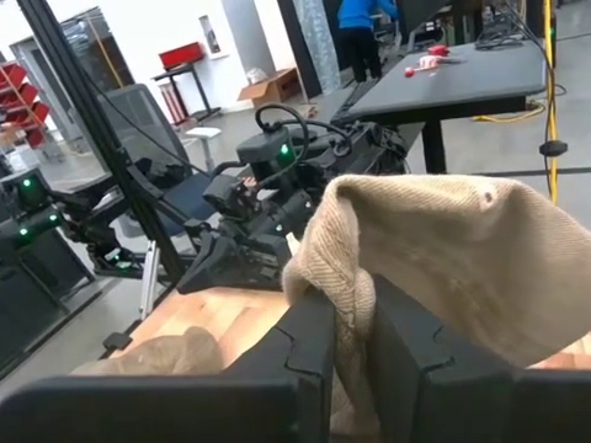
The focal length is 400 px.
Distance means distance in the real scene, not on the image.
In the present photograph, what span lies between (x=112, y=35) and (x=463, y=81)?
5562 mm

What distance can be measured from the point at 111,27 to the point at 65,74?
5.516 metres

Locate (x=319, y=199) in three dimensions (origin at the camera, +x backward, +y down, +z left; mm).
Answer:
(-546, -29, -33)

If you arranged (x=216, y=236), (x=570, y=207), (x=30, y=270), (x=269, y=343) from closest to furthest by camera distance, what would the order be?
(x=269, y=343)
(x=216, y=236)
(x=30, y=270)
(x=570, y=207)

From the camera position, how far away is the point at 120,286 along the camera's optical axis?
2677 mm

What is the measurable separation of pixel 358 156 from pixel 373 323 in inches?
22.97

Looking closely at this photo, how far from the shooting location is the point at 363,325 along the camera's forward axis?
0.091 m

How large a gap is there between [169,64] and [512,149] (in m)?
4.705

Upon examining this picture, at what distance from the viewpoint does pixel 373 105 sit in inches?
40.55

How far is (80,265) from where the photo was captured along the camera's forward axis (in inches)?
108.75

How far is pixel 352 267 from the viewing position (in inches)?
3.70

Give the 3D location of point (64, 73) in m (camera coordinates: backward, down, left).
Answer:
(-0.640, -0.234, 0.364)

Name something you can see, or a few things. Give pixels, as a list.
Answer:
- cloth (462, 277)

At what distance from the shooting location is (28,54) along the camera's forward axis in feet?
17.381

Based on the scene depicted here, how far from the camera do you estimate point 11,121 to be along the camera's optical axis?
18.292 feet

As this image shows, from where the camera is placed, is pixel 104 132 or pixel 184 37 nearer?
pixel 104 132

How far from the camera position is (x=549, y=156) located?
38.66 inches

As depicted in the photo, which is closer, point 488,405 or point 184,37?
point 488,405
